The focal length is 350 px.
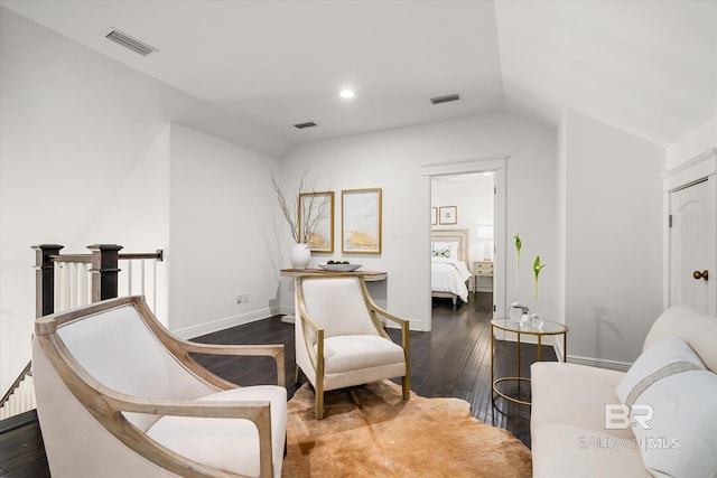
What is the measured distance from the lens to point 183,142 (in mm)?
3926

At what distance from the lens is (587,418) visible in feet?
4.49

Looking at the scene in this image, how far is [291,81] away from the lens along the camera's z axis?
10.8 ft

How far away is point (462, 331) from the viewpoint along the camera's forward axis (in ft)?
14.4

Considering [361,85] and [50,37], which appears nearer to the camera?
[50,37]

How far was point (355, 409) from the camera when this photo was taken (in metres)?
2.30

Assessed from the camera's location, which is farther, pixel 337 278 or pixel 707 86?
pixel 337 278

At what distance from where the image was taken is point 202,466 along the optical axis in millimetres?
1028

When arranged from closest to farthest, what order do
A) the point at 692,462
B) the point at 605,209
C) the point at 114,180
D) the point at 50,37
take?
the point at 692,462, the point at 50,37, the point at 605,209, the point at 114,180

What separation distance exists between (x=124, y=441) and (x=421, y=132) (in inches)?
168

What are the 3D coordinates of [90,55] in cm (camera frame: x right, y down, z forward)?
(-206, -141, 266)

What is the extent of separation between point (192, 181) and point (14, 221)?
63.1 inches

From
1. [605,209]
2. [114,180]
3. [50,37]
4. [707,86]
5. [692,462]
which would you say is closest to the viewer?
[692,462]

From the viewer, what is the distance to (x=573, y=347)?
10.1ft

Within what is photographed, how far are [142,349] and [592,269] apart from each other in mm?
3298

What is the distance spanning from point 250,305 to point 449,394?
3211 mm

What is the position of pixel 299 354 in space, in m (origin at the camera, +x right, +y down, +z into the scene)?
(-0.44, 0.86, 2.58)

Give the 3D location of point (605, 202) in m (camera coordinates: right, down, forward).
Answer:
(2.10, -0.31, 2.94)

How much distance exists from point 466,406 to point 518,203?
8.25 feet

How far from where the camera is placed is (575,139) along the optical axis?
3.04 m

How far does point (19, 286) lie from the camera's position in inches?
144

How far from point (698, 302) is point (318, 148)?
443cm
